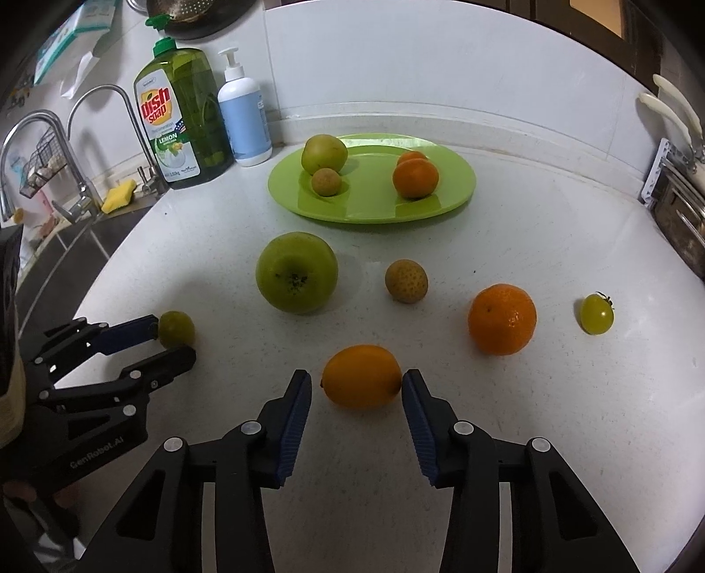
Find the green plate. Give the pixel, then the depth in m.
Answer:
(365, 206), 0.233 m

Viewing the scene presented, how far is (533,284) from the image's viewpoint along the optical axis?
0.588 ft

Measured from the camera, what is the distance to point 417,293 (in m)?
0.164

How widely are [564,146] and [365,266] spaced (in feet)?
1.393

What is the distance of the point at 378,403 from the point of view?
11.9 cm

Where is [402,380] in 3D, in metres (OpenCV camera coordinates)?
(0.022, 0.036, 0.122)

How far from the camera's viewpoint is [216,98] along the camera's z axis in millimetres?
269

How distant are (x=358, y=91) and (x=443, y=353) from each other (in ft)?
1.258

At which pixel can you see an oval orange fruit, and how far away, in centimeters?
(361, 375), 11.7 centimeters

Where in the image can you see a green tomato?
[596, 314]

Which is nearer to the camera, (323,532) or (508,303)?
(323,532)

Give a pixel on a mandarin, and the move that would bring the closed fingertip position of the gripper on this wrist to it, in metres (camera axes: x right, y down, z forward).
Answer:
[502, 319], offset (0.075, -0.028, -0.003)

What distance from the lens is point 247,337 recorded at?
167 mm

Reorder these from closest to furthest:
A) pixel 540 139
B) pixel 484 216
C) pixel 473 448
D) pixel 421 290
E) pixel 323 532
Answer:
1. pixel 473 448
2. pixel 323 532
3. pixel 421 290
4. pixel 484 216
5. pixel 540 139

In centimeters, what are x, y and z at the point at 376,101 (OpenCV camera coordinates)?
(3.2, -30.3, 32.6)

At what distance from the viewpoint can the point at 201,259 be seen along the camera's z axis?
0.220 meters

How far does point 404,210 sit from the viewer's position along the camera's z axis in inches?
8.52

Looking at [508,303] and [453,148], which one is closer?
[508,303]

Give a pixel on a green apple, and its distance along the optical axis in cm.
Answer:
(296, 272), 14.7 cm

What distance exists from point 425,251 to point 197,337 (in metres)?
0.183

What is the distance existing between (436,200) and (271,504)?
0.827 ft

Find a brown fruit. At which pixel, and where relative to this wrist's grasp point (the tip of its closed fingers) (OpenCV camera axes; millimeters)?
(406, 280), offset (29, -50, 33)

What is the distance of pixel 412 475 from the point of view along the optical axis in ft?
0.370
